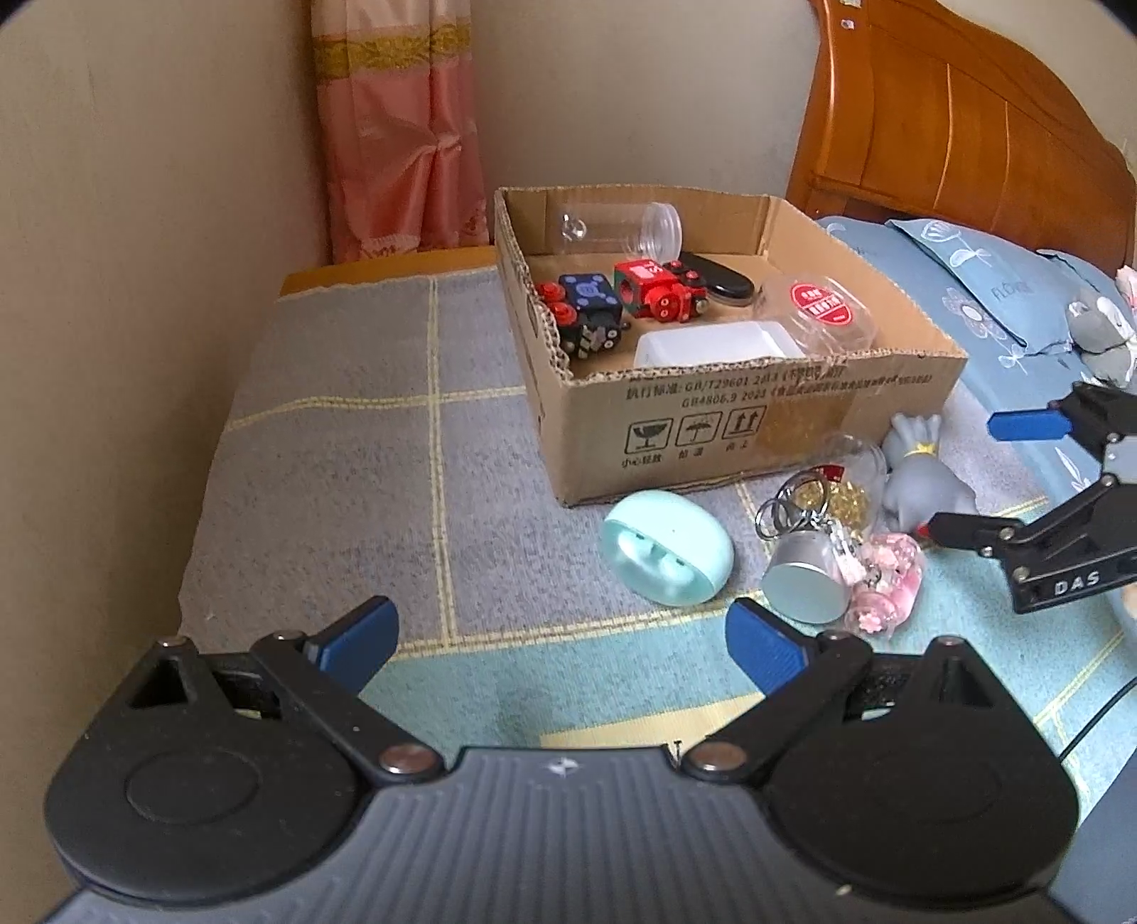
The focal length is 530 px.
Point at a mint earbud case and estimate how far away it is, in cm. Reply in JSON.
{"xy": [665, 559], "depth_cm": 21.6}
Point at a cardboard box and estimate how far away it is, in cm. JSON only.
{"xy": [747, 420], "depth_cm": 23.3}
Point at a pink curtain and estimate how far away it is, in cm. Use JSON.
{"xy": [399, 129], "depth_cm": 58.7}
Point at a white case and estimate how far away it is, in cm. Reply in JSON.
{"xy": [711, 345], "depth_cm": 25.5}
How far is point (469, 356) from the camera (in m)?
0.326
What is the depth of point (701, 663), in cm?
20.6
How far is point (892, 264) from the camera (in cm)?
78.4
